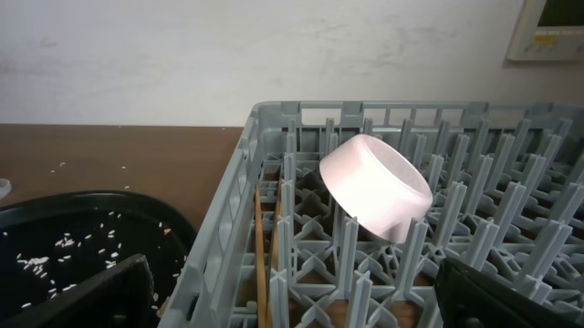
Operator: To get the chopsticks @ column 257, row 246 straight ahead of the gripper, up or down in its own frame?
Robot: down
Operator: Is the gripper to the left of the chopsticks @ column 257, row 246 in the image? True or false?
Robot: false
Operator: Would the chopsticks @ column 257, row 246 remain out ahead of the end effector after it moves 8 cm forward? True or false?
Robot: true
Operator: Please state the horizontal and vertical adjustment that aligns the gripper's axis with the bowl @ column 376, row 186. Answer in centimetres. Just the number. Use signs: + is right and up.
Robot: (7.6, -5.7)
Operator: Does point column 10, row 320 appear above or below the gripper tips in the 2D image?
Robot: below
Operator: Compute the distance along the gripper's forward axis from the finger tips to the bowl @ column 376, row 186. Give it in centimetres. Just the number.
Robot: 15.9
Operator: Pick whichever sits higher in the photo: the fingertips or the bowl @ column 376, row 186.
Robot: the bowl @ column 376, row 186
